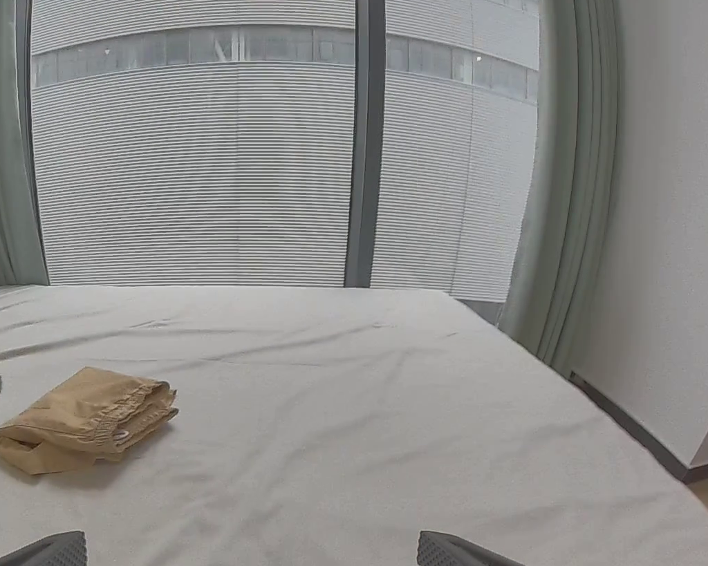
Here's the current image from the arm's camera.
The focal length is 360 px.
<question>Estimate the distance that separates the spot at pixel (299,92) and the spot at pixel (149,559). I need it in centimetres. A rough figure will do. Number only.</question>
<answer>155</answer>
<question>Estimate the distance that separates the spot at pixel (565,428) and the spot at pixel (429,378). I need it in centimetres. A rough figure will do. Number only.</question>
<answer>29</answer>
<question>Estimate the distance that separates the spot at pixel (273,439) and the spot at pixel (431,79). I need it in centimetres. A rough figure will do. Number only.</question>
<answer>142</answer>
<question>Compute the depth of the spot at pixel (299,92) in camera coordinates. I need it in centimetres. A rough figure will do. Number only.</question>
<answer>139</answer>
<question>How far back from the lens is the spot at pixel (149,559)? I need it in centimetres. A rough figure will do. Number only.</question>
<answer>25</answer>
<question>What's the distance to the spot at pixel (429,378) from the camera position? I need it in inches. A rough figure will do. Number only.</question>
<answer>30</answer>
